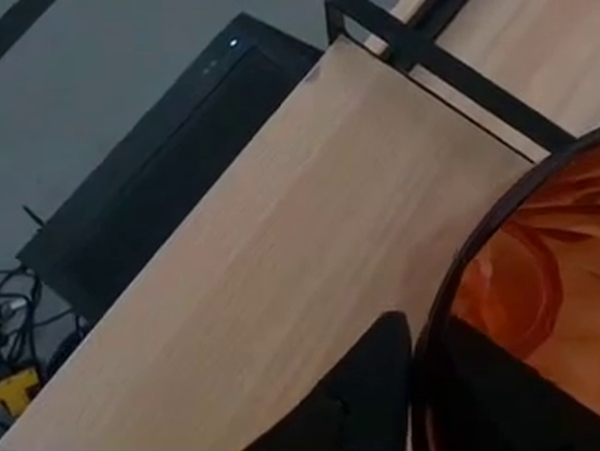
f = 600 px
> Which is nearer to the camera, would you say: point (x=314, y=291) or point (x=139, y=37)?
point (x=314, y=291)
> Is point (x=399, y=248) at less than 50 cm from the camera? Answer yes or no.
Yes
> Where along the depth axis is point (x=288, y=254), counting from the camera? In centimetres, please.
25.3
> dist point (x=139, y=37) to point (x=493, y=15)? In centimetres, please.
121.3
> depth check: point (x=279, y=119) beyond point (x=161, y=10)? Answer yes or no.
No
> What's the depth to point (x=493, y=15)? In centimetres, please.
42.8
